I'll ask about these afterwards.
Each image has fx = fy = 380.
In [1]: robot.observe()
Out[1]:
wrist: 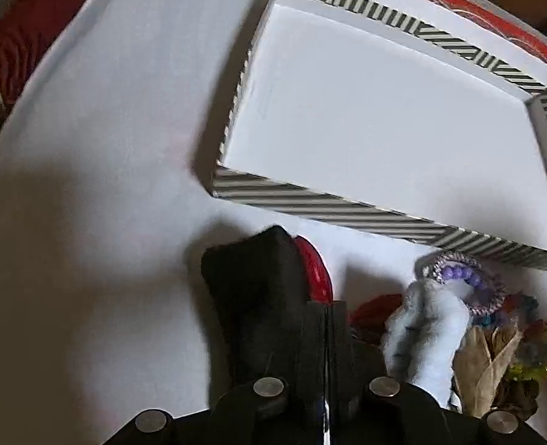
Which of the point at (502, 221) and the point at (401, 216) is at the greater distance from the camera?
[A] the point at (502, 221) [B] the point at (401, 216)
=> A
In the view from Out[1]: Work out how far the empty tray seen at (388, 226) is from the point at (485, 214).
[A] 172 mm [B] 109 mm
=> B
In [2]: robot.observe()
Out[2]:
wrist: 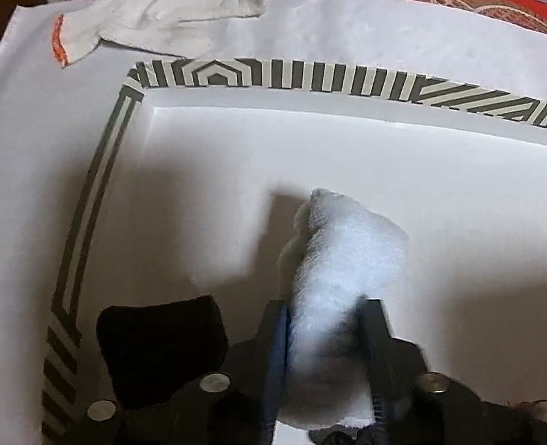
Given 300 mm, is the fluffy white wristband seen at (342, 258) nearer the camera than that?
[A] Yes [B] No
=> A
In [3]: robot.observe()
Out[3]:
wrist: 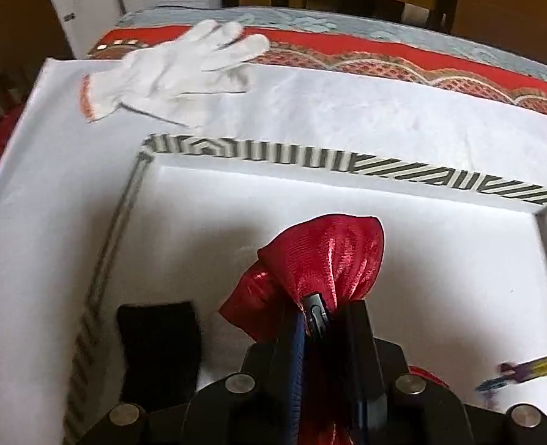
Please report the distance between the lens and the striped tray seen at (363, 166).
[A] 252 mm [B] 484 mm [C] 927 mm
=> A
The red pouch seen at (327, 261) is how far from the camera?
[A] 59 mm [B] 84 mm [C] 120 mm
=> C
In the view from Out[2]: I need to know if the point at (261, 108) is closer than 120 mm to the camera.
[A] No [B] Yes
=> A
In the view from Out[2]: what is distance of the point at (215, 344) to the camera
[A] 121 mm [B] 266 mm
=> A
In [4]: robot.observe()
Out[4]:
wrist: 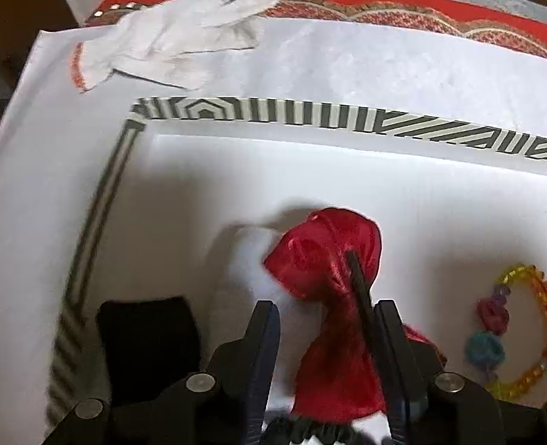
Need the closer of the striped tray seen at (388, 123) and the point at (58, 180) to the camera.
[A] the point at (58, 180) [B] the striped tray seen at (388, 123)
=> B
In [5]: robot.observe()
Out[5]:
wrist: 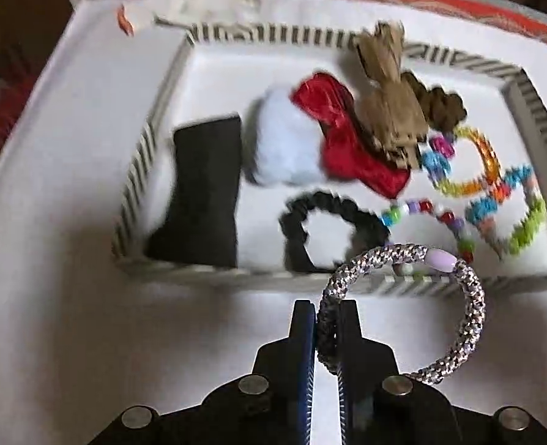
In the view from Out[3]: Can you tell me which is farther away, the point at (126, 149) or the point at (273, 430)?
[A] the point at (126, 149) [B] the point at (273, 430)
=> A
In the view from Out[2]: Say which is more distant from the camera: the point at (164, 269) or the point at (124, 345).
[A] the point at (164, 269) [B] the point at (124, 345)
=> A
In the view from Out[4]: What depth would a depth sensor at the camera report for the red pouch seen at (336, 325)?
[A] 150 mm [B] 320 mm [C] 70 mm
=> A
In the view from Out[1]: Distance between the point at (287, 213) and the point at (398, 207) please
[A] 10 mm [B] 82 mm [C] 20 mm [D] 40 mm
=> B
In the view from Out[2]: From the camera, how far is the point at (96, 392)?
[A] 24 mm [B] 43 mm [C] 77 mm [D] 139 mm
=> D
